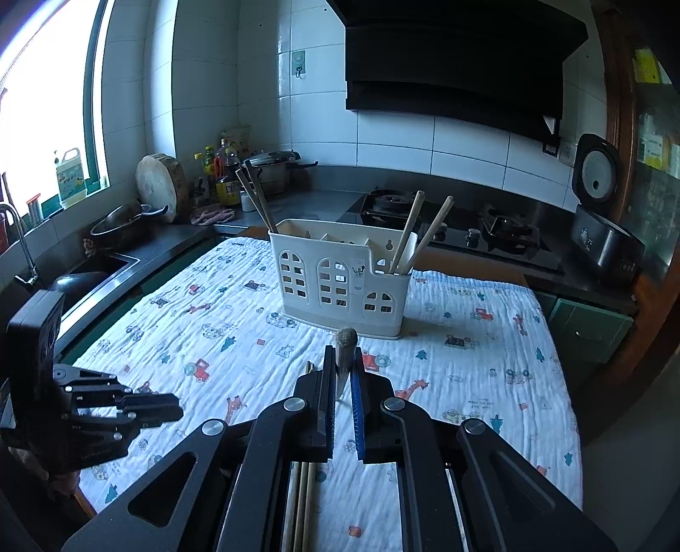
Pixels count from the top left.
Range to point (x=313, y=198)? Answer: Approximately 105.1 centimeters
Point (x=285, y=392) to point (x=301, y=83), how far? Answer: Approximately 125.3 centimeters
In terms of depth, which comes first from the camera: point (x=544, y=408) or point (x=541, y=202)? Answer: Point (x=544, y=408)
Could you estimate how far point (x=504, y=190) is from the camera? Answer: Approximately 90.8 centimeters
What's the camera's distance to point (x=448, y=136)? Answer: Approximately 87.9 centimeters
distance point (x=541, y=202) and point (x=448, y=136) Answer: Approximately 50.0 centimeters
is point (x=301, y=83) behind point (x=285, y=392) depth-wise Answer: Yes
